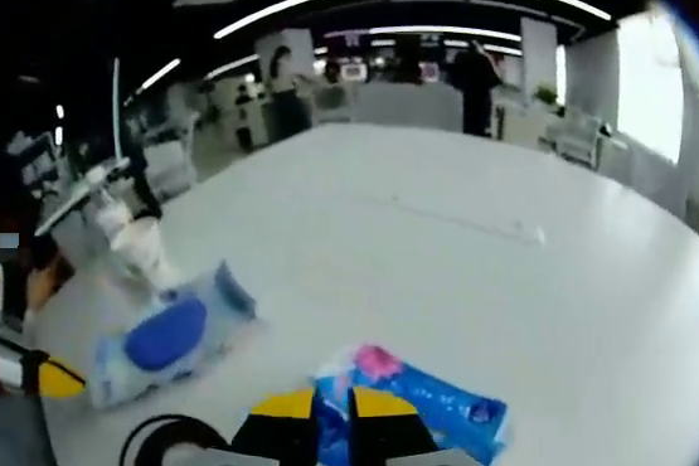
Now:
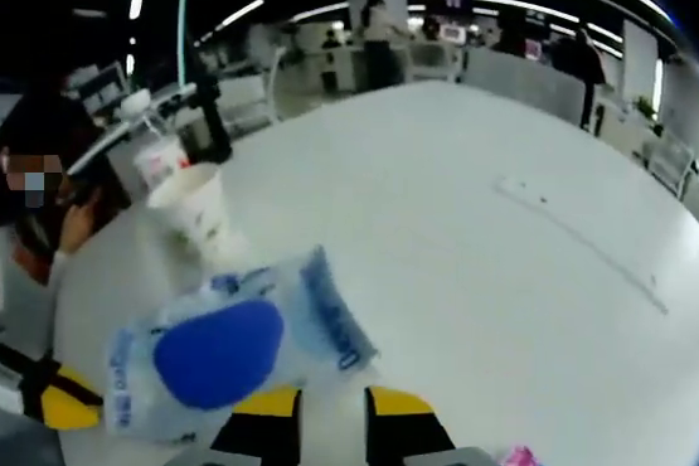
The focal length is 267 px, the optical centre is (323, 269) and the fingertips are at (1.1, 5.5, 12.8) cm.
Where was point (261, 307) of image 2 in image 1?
[191, 303]
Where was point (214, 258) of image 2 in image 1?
[158, 283]
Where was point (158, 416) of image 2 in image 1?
[131, 386]
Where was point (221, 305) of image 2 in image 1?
[166, 307]
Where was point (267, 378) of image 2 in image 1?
[198, 343]
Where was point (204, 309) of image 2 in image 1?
[155, 311]
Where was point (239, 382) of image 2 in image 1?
[181, 348]
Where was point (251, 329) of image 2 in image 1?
[186, 317]
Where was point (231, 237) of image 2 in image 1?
[169, 269]
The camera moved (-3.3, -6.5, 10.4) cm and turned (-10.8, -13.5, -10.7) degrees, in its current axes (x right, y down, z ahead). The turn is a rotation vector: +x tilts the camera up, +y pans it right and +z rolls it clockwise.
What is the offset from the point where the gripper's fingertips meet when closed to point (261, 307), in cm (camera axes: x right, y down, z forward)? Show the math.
Match in image 1: (191, 303)
Lens distortion: small
Corrected for the turn = (191, 303) rotated by (10.8, 13.5, 10.7) degrees = (263, 234)
Disparity in y = 234 - 307 = -73 px
Pixels from centre = 234 - 269 = -35 px
Depth = (focal length * move down - pixels from centre * move ahead) / disparity = (267 * (-6.5) - (-35) * 10.4) / (-73) = (-1735.5 - (-364)) / (-73) = -1371.5 / (-73) = 18.8 cm
Right of the camera: about -4.5 cm
Down from the camera: about 2.8 cm
Offset = (right, down, depth) - fingertips = (-4.5, 2.8, 18.8) - (1.1, 5.5, 12.8) = (-5.6, -2.7, 6.0) cm
Between the fingers? no
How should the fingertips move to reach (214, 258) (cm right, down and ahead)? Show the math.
Match in image 1: (158, 283)
Lens distortion: noticeable, but triangulation still works here
Corrected for the turn = (158, 283) rotated by (10.8, 13.5, 10.7) degrees = (238, 211)
Disparity in y = 211 - 258 = -47 px
Pixels from centre = 211 - 269 = -58 px
Depth = (focal length * move down - pixels from centre * move ahead) / disparity = (267 * (-6.5) - (-58) * 10.4) / (-47) = (-1735.5 - (-603.2)) / (-47) = -1132.3 / (-47) = 24.1 cm
Right of the camera: about -10.4 cm
Down from the camera: about -1.0 cm
Offset = (right, down, depth) - fingertips = (-10.4, -1.0, 24.1) - (1.1, 5.5, 12.8) = (-11.5, -6.5, 11.3) cm
Between the fingers? no
